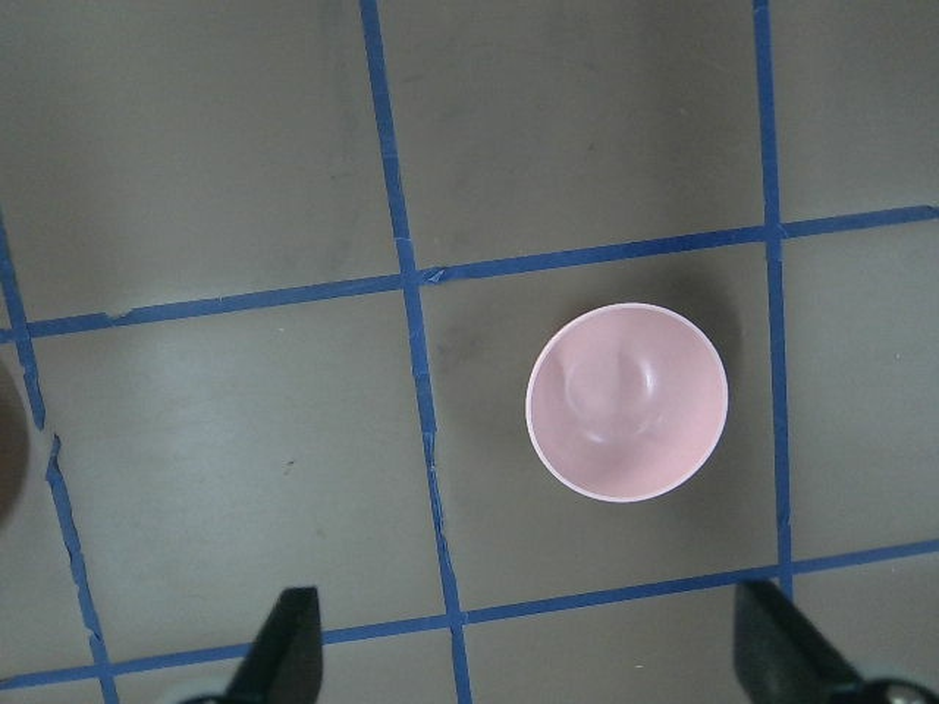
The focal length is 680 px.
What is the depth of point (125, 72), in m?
0.40
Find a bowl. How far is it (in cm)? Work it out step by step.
Position in the image: (627, 385)
Opposite edges: (626, 304), (626, 500)
Size in pixels = 500 − 304 = 196 px
True size ≈ 11.9 cm
Distance from the camera = focal length × true size ÷ size in pixels = 680 × 11.9 ÷ 196 = 41.3 cm
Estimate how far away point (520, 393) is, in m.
0.45
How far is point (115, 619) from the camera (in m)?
0.46
